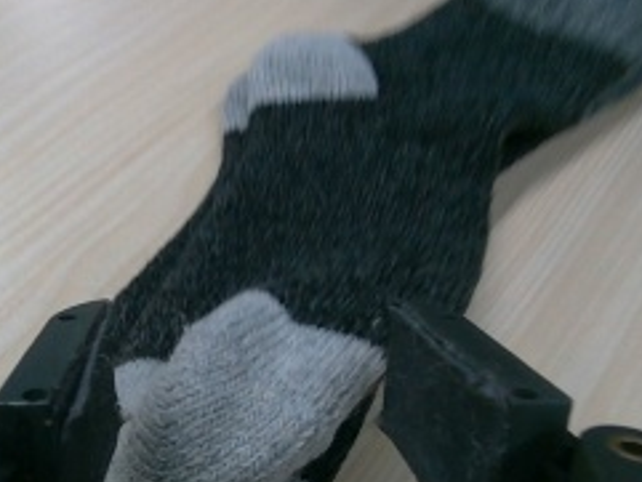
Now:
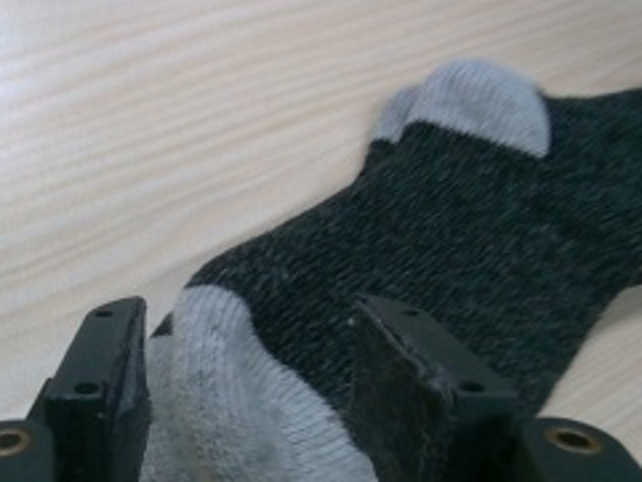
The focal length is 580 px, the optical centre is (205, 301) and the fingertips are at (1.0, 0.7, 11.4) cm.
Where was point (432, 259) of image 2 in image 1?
[319, 226]
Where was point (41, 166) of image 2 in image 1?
out of view
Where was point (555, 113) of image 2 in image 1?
[373, 52]
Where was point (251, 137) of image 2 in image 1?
[111, 174]
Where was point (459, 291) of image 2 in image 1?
[356, 234]
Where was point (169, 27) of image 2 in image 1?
[9, 109]
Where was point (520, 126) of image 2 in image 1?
[346, 75]
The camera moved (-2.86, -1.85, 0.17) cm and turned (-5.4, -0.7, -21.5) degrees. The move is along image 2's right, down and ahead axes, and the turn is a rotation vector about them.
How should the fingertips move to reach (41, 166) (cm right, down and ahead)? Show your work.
Same point in image 1: out of view, so can't triangulate
Depth ≈ 21.4 cm
Right of the camera = (x - centre x) × depth / focal length = (41 - 205) × 21.4 / 580 = -6.1 cm
Down from the camera = (y - centre y) × depth / focal length = (166 - 301) × 21.4 / 580 = -5.0 cm
Offset = (right, down, depth) - fingertips = (-6.1, -5.0, 21.4) - (1.0, 0.7, 11.4) = (-7.1, -5.7, 10.0) cm
Would the fingertips close on that exact spot? no
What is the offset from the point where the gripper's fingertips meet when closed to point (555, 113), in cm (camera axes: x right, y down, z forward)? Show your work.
Same point in image 1: (373, 52)
Lens distortion: small
With the camera's turn undone = (373, 52) rotated by (5.4, 0.7, 21.5) degrees = (481, 70)
Parallax in x = 481 - 555 = -74 px
Pixels from centre = 481 - 205 = 276 px
Depth = (focal length × move right - pixels from centre × move ahead) / parallax = (580 × (-2.86) - 276 × 0.17) / (-74) = (-1658.8 - 46.92) / (-74) = -1705.72 / (-74) = 23.1 cm
Right of the camera ≈ 14.1 cm
Down from the camera ≈ -7.6 cm
Offset = (right, down, depth) - fingertips = (14.1, -7.6, 23.1) - (1.0, 0.7, 11.4) = (13.1, -8.3, 11.7) cm
Would the fingertips close on that exact spot? no
